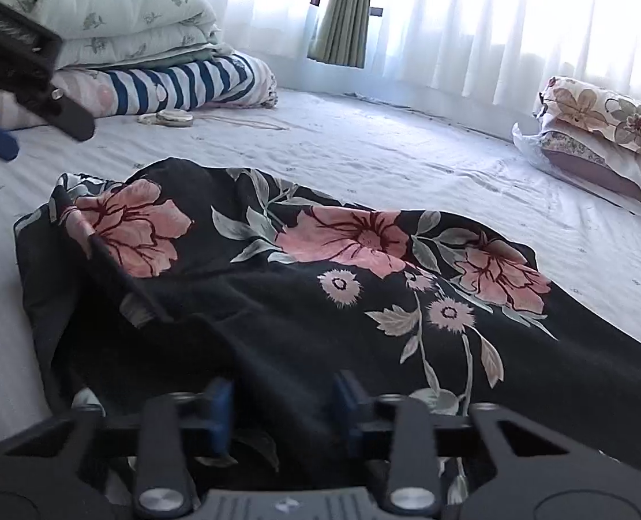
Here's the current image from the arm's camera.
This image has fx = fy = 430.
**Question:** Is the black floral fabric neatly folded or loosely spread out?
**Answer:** Loosely spread out

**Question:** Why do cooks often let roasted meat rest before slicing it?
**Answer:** Resting helps the meat hold on to its juices when it is cut.

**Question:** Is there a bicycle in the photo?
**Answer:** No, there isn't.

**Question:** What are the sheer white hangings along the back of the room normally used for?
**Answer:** They are curtains, used to cover windows and soften the light coming in.

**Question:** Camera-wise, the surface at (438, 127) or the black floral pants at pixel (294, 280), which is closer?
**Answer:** black floral pants at pixel (294, 280)

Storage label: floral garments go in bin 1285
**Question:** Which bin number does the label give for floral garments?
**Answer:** Bin 1285

